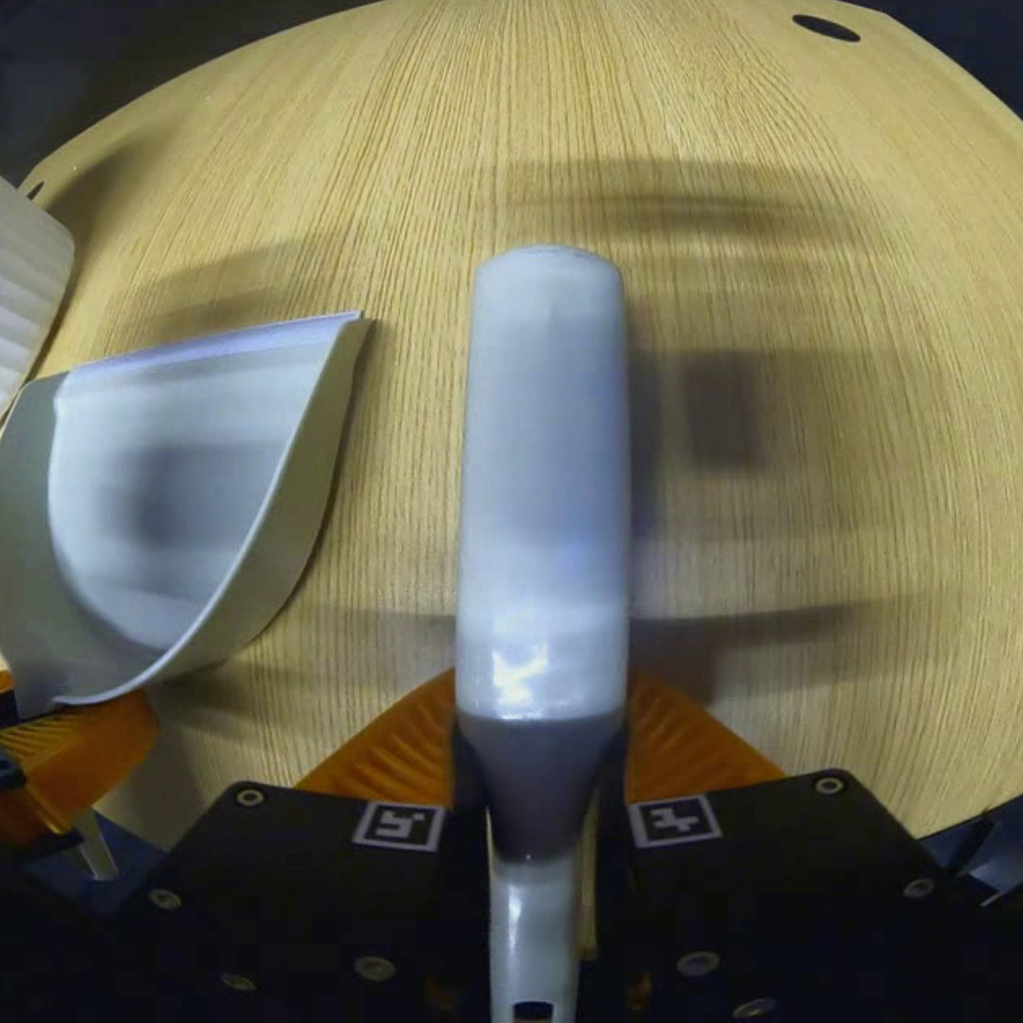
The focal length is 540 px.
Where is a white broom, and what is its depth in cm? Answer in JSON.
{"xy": [545, 487], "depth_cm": 10.6}
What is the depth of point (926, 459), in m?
0.14
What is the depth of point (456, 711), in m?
0.11
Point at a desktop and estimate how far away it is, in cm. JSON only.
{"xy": [911, 422], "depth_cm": 13.7}
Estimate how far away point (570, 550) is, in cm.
10.5
